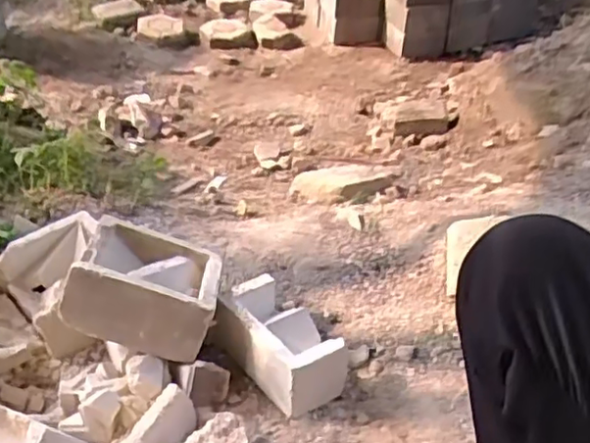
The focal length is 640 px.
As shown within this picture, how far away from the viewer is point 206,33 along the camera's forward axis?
274.2 centimetres

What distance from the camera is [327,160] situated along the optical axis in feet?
6.716

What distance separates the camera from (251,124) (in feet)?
7.443

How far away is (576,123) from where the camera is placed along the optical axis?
1799 mm

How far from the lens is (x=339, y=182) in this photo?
1.701 m

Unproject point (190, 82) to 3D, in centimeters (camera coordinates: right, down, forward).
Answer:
(-39.0, -49.2, 248.1)

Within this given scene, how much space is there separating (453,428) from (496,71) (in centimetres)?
153.2

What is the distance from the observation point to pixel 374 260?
1.199 m

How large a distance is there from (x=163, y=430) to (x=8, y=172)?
0.894 metres

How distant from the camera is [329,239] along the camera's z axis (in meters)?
1.265

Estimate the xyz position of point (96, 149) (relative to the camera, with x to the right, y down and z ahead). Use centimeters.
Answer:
(-60.8, -20.8, 200.4)

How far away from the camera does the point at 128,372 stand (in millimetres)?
863

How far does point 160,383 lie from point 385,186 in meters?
0.992

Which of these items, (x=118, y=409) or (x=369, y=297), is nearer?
(x=118, y=409)

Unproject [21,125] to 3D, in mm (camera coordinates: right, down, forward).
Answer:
(-766, -255, 1840)

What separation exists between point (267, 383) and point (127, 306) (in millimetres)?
226

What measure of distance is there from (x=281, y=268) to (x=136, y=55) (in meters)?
1.640

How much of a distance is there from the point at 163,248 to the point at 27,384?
0.300 m

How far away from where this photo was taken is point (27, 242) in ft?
3.588
